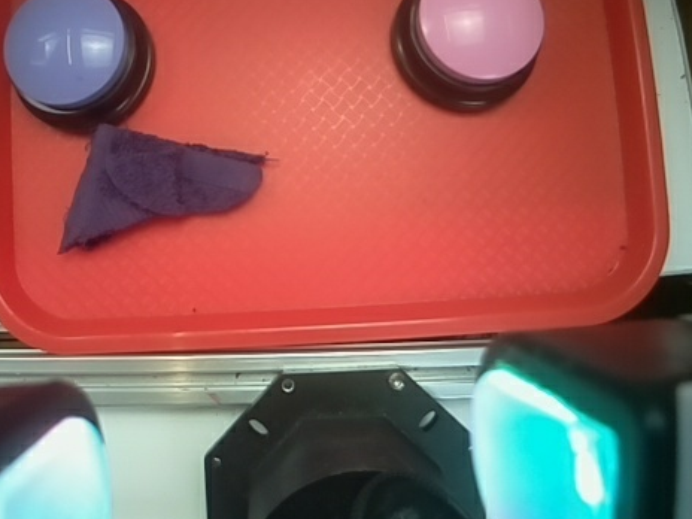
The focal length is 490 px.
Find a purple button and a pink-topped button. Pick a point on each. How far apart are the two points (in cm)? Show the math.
Purple button: pixel (70, 51), depth ≈ 25.9 cm
Pink-topped button: pixel (476, 21), depth ≈ 25.6 cm
Gap across the image ≈ 21.7 cm
Depth gap = 25.9 - 25.6 = 0.3 cm
Total distance = √(gap across the image² + depth gap²) = √(21.7² + 0.3²) = 21.7 cm
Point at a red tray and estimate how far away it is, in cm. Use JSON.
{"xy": [334, 246], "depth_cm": 28.7}
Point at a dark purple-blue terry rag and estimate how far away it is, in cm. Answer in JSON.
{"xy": [151, 184], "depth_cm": 26.6}
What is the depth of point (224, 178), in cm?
27.8
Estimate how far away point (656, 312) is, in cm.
29.9
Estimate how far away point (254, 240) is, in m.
0.287
